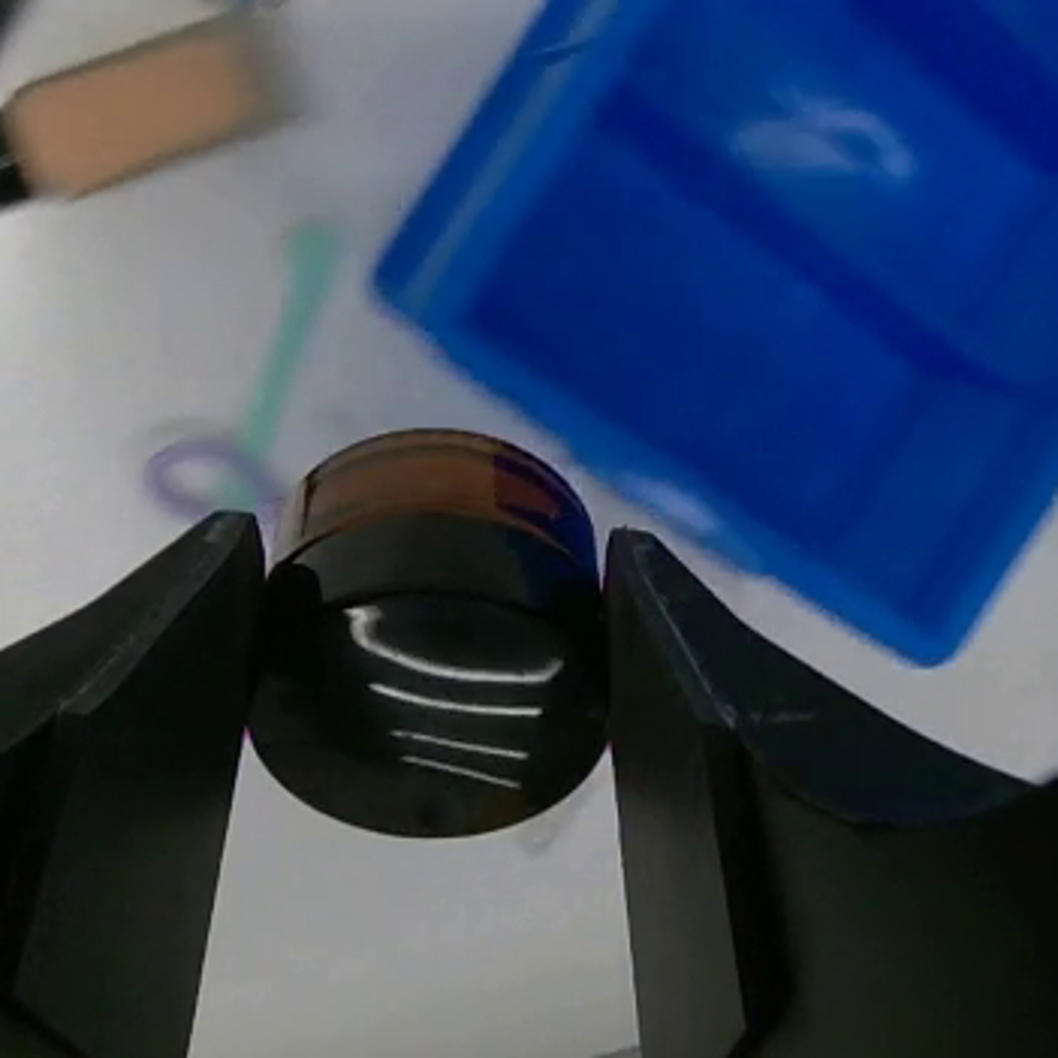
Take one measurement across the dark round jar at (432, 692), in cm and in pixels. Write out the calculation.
True size ≈ 5.0 cm
Endpoints: (410, 836), (474, 434)
Size in pixels = √((474 − 410)² + (836 − 434)²) = 407 px
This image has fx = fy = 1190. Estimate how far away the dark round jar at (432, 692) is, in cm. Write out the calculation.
Depth = focal length × true size / size in pixels = 1190 × 5.0 / 407 = 14.6 cm
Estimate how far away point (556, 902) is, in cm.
42.7
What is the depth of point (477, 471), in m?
0.148
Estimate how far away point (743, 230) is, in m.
0.376
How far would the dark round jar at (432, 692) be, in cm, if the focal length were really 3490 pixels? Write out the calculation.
Depth = focal length × true size / size in pixels = 3490 × 5.0 / 407 = 42.9 cm
